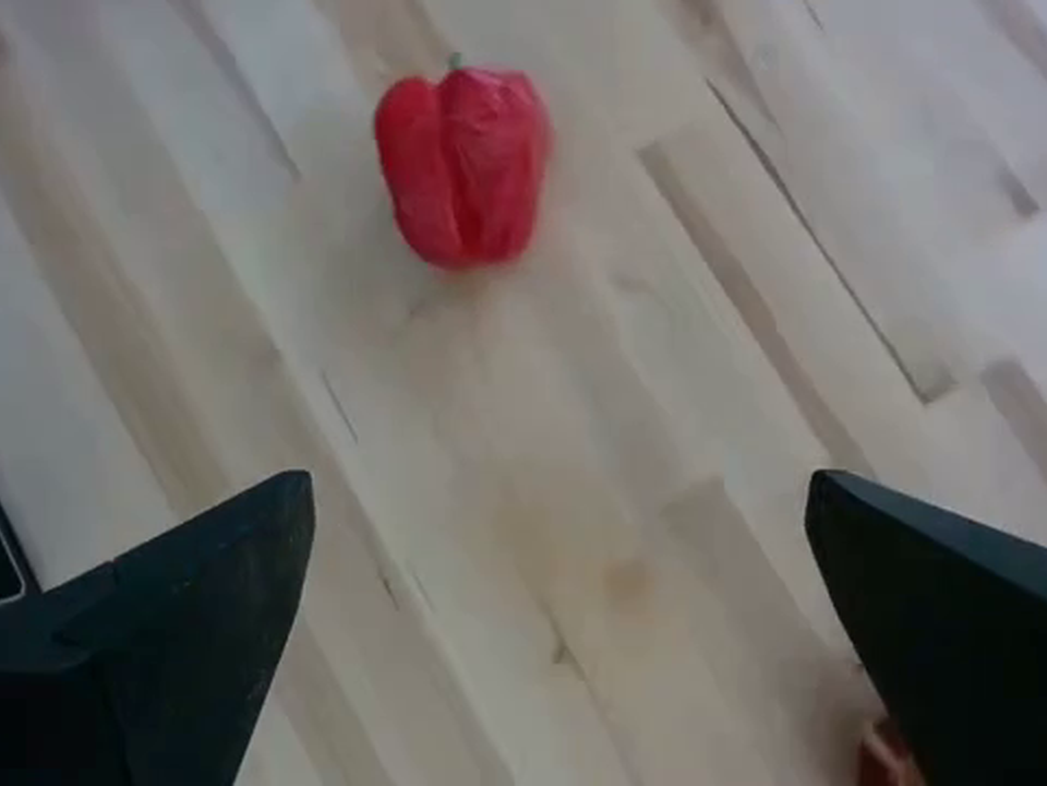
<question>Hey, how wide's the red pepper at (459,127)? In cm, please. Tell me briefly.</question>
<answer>The red pepper at (459,127) measures 6 centimetres across.</answer>
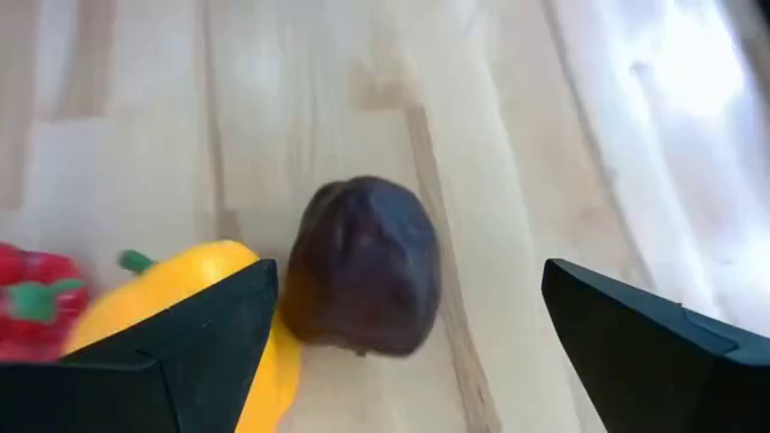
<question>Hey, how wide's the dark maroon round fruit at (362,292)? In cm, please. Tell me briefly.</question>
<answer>The dark maroon round fruit at (362,292) measures 6 centimetres across.</answer>
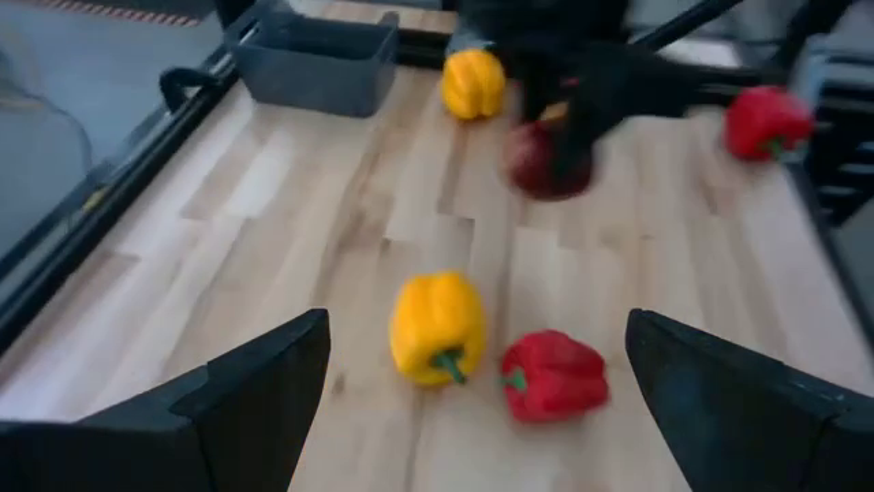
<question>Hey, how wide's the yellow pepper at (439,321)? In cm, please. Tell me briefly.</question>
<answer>The yellow pepper at (439,321) measures 7 centimetres across.</answer>
